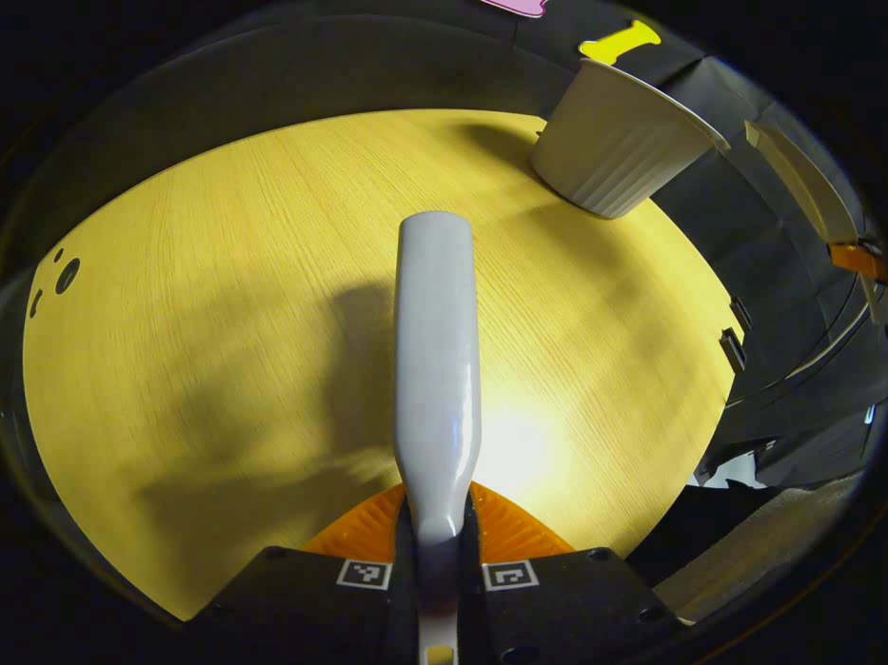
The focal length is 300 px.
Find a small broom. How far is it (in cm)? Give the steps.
Location: (437, 352)
Edges: (396, 448), (480, 448)
Span in the image = 480 - 396 = 84 px
Physical span ~ 3.1 cm
Distance from the camera = focal length * physical span / span in the image = 300 * 3.1 / 84 = 11.1 cm
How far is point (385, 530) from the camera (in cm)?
9.1
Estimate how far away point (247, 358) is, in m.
0.166
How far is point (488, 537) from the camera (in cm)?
8.4
